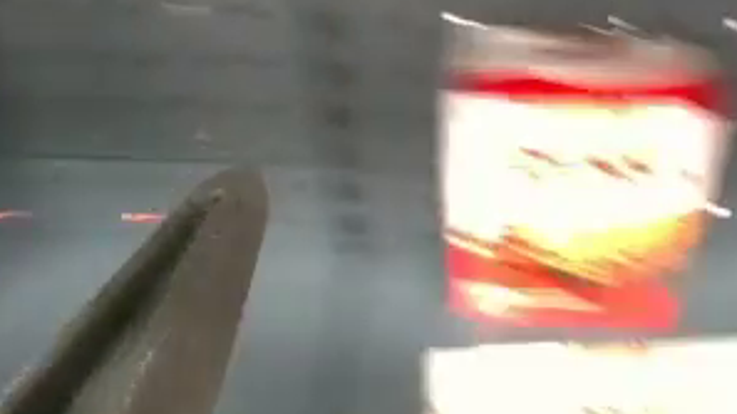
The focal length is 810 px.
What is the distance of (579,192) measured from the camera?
13.46 inches

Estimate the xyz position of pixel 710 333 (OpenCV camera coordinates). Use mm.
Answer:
(178, 67, 402)

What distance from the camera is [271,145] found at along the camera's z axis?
1.373 ft

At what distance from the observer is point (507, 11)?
1.153 feet

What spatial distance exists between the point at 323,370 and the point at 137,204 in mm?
132

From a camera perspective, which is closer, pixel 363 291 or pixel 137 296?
pixel 137 296

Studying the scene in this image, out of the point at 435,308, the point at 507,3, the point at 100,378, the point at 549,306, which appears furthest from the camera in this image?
the point at 435,308

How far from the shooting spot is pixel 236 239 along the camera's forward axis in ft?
0.380

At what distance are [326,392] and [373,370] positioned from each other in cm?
2.5

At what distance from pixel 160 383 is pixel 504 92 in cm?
26.0

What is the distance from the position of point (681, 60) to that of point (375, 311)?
0.204 m

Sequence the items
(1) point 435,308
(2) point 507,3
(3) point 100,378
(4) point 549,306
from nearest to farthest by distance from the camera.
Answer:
1. (3) point 100,378
2. (2) point 507,3
3. (4) point 549,306
4. (1) point 435,308

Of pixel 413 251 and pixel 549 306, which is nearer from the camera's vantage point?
pixel 549 306

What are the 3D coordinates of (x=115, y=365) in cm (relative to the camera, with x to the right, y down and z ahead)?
(-2.5, 1.7, 9.0)

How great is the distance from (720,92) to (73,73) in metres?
0.302

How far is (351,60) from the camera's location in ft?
1.248

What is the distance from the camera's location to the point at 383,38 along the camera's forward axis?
371 millimetres

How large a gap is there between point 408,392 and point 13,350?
19.9 cm

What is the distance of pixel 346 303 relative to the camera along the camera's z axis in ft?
1.469

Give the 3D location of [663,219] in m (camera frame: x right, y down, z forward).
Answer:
(0.130, 0.006, 0.345)

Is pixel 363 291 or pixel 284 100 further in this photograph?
pixel 363 291

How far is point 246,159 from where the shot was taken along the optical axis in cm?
42.6

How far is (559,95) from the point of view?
0.326 m
